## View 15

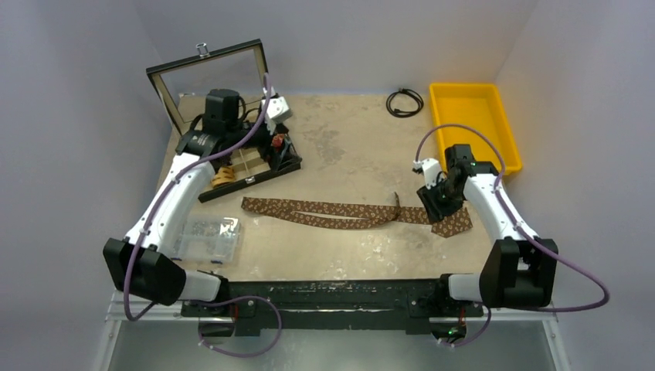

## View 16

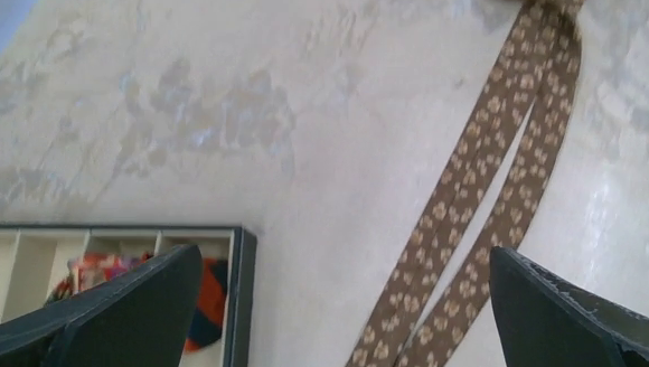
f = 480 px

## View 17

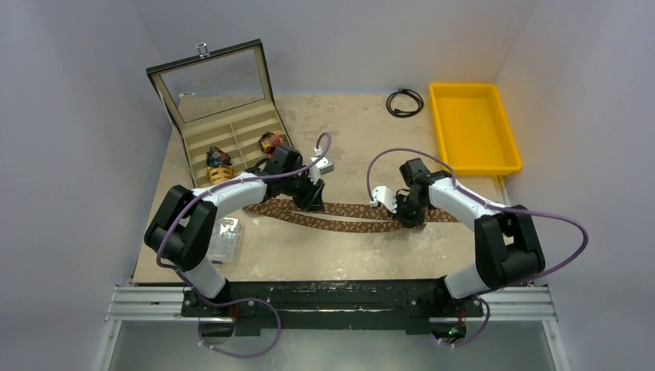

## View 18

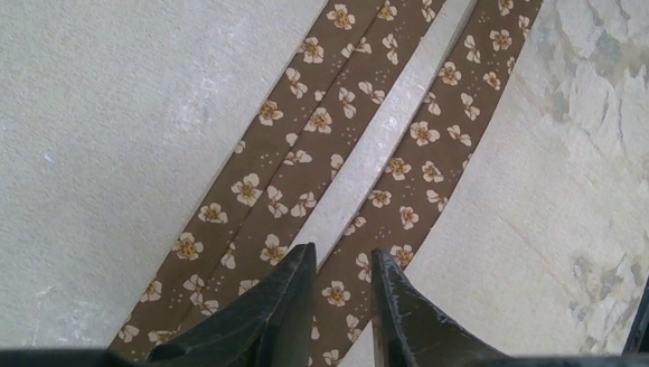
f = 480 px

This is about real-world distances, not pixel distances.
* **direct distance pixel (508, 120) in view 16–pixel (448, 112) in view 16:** 6 cm.
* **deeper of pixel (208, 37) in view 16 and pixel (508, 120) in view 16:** Pixel (208, 37) in view 16.
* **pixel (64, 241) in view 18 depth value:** 18 cm.
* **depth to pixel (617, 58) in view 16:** 43 cm.
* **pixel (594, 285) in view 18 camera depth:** 25 cm.
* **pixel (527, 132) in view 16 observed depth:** 42 cm.
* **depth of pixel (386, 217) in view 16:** 42 cm.
